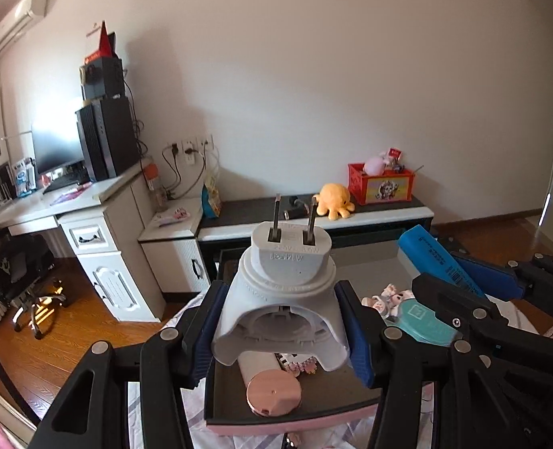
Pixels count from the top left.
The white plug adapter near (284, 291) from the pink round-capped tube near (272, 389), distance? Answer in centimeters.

14.2 cm

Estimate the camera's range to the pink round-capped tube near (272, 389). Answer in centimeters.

16.8 cm

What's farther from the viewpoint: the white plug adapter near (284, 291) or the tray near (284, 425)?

the tray

